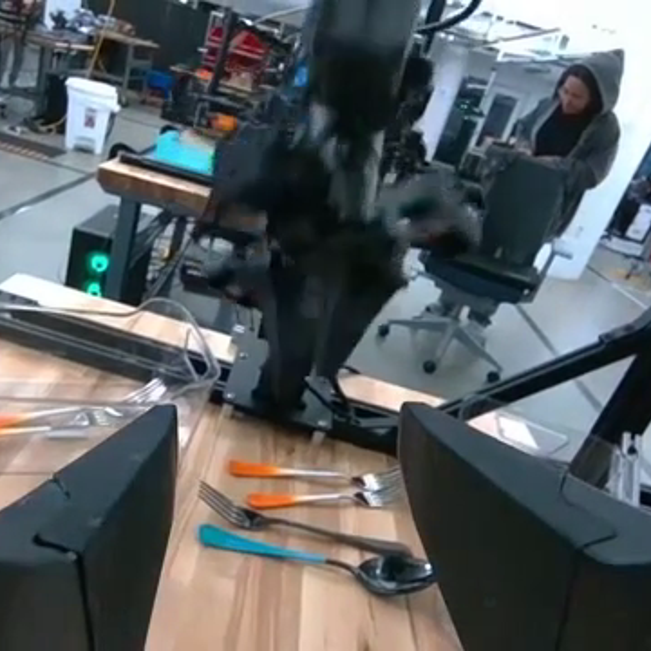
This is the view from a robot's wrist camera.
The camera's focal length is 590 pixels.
If the dark utensil located at 391,575 tows the teal handle located at 214,536 behind it, which way is the pair heading in the image, left or right? -> right
Which half of a non-mirrored copy of this photo contains the teal handle located at 214,536, right or left? -> left
From the camera's view, which side of the gripper is the dark utensil located at 391,575 not on, right or left? -> left
